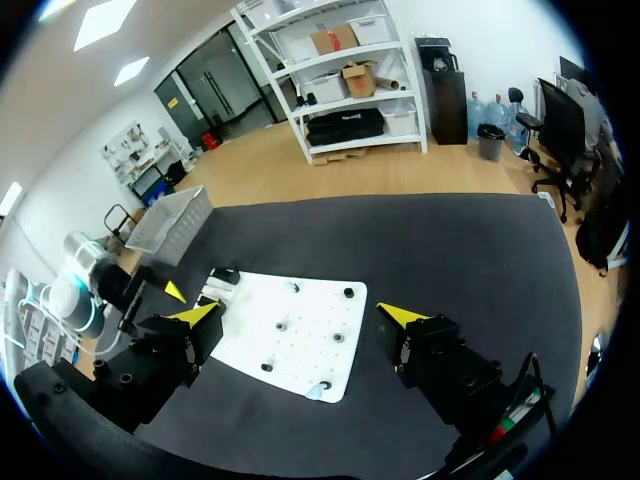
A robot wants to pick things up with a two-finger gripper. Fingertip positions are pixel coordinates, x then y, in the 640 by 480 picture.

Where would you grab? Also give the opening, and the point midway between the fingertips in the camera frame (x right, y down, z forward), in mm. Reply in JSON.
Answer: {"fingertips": [[267, 379], [270, 357]], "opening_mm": 31, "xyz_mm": [-48, 174, 231]}

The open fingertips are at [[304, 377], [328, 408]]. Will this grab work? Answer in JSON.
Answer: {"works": true}

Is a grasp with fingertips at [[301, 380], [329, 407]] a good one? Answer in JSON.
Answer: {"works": true}

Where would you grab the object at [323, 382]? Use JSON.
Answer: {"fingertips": [[295, 408], [345, 370]]}

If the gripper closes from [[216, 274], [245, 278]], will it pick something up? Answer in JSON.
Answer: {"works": true}

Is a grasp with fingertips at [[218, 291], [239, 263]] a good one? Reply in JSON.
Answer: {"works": true}

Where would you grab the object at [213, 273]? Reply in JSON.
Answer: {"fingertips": [[224, 288], [236, 264]]}

